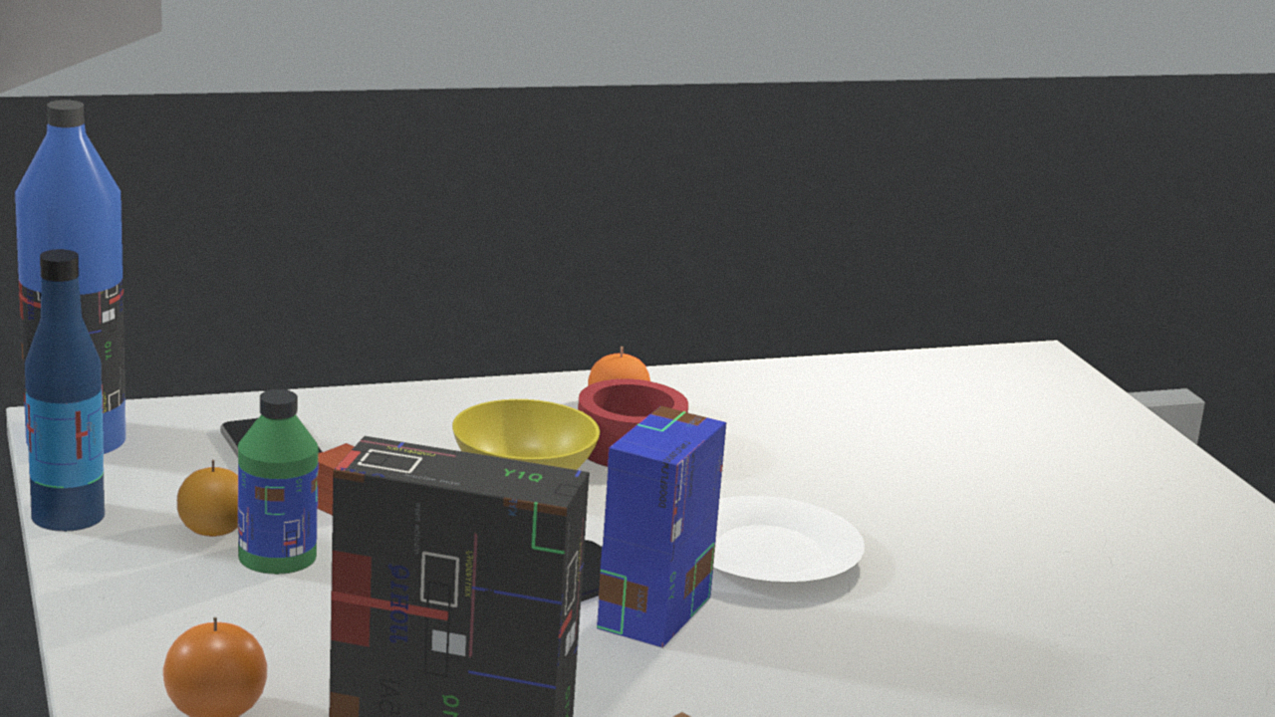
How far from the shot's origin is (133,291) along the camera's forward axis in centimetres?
464.5

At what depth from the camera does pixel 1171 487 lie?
1.988 m

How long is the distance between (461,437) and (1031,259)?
3.567 m

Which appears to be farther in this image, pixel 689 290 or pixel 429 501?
pixel 689 290

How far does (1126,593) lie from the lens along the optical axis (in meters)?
1.783

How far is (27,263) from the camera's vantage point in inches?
71.80

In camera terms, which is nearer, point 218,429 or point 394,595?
point 394,595

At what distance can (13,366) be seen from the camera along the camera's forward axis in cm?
421.5

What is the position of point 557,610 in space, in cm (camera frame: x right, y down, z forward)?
(-5.3, 16.8, 141.4)

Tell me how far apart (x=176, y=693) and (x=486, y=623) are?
0.229m

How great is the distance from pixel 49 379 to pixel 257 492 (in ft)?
0.632

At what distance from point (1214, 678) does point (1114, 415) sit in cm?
51.9

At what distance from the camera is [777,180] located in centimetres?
574.4

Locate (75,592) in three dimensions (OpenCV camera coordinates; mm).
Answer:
(-439, 183, 1662)

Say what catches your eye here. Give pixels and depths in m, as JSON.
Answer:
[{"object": "plate", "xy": [783, 540], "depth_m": 1.821}, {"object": "bottle", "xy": [64, 405], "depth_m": 1.712}]

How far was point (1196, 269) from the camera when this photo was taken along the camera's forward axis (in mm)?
5291

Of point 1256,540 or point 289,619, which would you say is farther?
point 1256,540

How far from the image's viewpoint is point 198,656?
1470 mm
